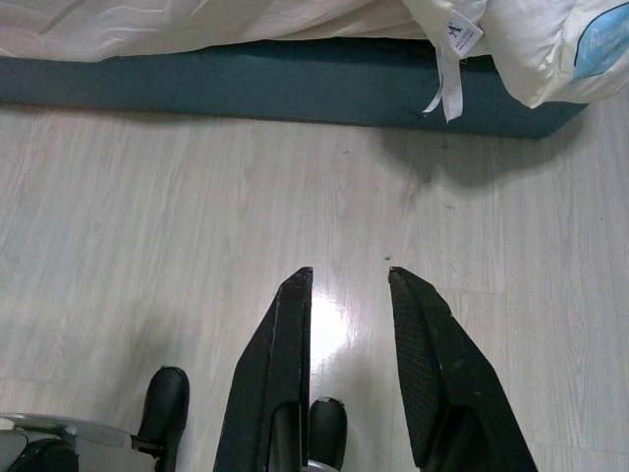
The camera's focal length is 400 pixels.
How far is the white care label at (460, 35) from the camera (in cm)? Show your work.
Real size: about 3.1 cm
Endpoints: (447, 25), (473, 45)
Size in pixels = sqrt((473 - 447)^2 + (45 - 25)^2) = 33 px
Distance = focal length * real size / size in pixels = 400 * 3.1 / 33 = 37.6 cm
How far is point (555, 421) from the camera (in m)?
0.61
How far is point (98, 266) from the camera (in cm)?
71.4
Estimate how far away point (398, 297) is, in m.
0.10
